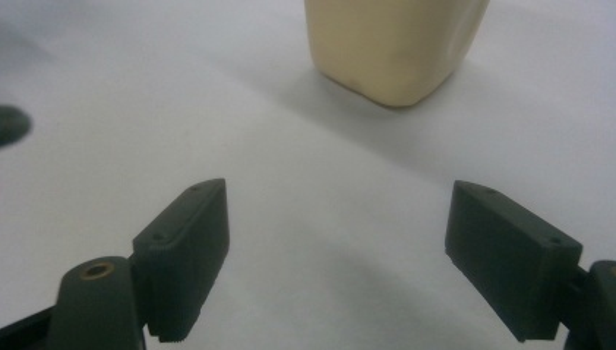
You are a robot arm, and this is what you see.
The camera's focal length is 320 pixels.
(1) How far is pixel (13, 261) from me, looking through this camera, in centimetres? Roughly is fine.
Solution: Maybe 15 centimetres.
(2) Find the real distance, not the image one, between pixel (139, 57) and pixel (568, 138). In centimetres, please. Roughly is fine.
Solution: 29 centimetres
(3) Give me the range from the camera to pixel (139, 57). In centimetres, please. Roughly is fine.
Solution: I'd estimate 24 centimetres.
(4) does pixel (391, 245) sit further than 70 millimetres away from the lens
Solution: yes
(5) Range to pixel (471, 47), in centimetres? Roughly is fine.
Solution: Estimated at 22 centimetres.
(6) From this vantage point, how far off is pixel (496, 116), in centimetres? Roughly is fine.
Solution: Close to 18 centimetres.
